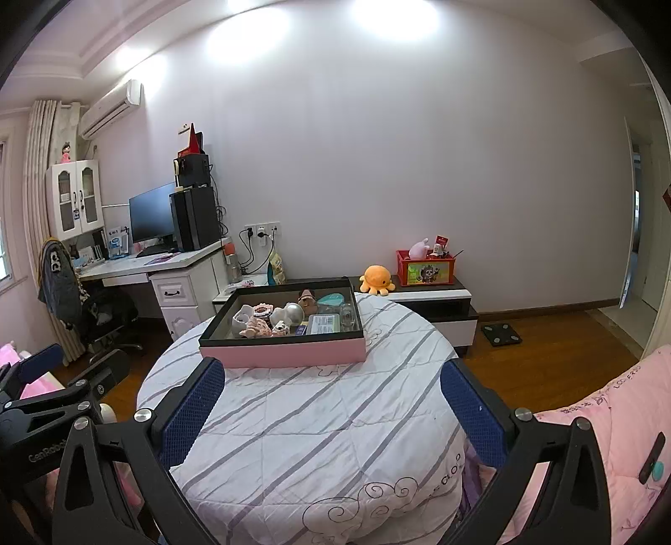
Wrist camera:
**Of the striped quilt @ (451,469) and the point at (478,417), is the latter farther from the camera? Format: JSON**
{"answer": false}

